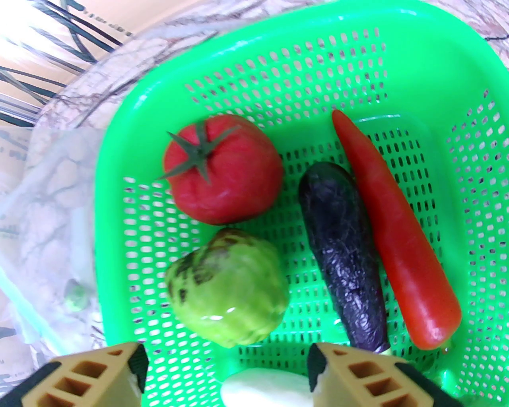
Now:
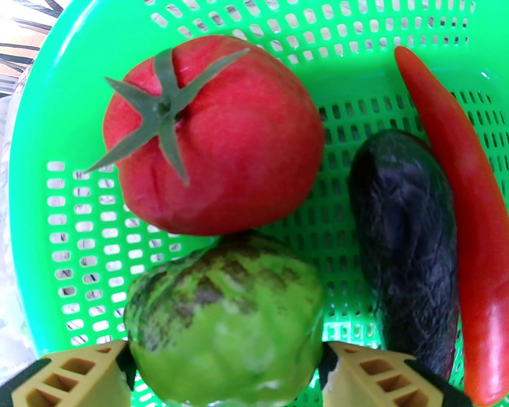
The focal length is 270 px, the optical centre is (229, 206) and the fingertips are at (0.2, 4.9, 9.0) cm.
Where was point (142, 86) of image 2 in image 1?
[188, 139]
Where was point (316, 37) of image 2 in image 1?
[283, 110]
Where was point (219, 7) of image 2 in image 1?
[229, 96]
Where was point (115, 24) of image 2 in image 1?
[167, 102]
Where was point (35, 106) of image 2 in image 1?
[115, 143]
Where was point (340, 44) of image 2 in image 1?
[297, 113]
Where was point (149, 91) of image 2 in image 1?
[192, 142]
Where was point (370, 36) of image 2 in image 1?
[315, 106]
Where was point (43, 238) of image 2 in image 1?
[119, 221]
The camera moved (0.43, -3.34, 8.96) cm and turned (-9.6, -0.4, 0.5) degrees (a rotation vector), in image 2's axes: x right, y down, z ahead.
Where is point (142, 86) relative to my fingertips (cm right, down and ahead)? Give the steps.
In image 1: (188, 139)
Lens distortion: too large to triangulate
Estimated depth: about 8.0 cm
Right of the camera: about -2.9 cm
Down from the camera: about -4.0 cm
From the fingertips = (right, down, depth) - fingertips = (-2.9, -4.0, 8.0) - (0.2, 4.9, 9.0) = (-3.1, -8.9, -1.0) cm
If I closed now, would that point be between the fingertips? no
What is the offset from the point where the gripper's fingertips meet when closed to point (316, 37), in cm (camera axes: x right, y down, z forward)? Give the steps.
In image 1: (283, 110)
Lens distortion: too large to triangulate
Estimated depth: about 9.9 cm
Right of the camera: about 4.0 cm
Down from the camera: about -7.8 cm
From the fingertips = (right, down, depth) - fingertips = (4.0, -7.8, 9.9) - (0.2, 4.9, 9.0) = (3.8, -12.7, 0.9) cm
If I closed now, would that point be between the fingertips? no
